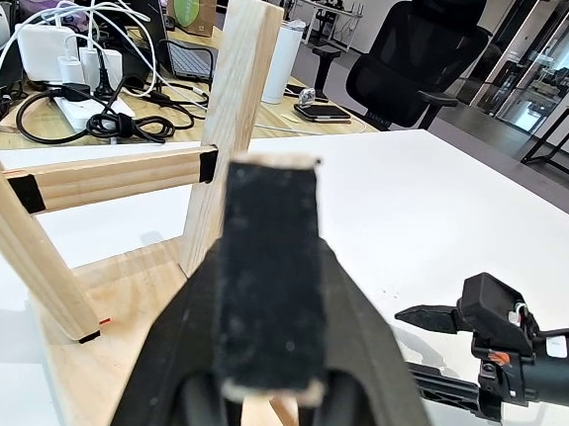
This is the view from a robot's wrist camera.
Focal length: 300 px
Range to pixel <42, 343> (centimetres)? A rough figure will do. Leave out the unit.
=> 21
Please tell me the depth of pixel <516, 305> as seen from the camera. Give it in centimetres. A rough figure will do. Leave out the unit.
=> 24
From the camera, how far is pixel <311, 408> (centimetres)? A rough figure will do. Leave out the unit.
=> 6
How far is pixel <410, 41> from me, looking through this camera (centimetres)? A rough figure will do. Leave out the unit.
=> 160
Pixel <72, 187> from pixel <410, 41>, distance (centimetres)? A rough figure will do. Leave out the unit.
=> 184
How far back from the lens is pixel <72, 187> (centimetres)? A rough figure will do. Leave out the unit.
=> 16
